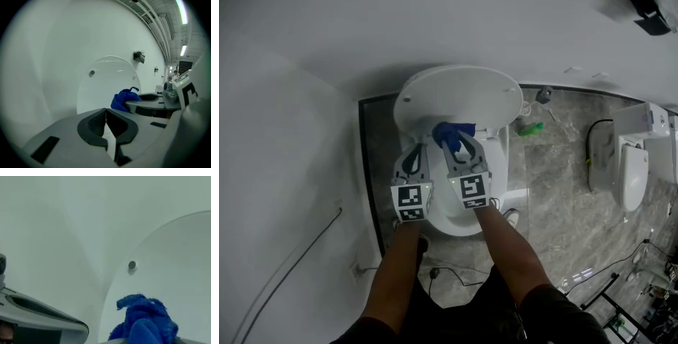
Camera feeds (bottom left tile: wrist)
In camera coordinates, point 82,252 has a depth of sixty-seven centimetres.
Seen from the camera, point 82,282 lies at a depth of sixty-five centimetres.
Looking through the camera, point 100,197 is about seventy-four centimetres away.
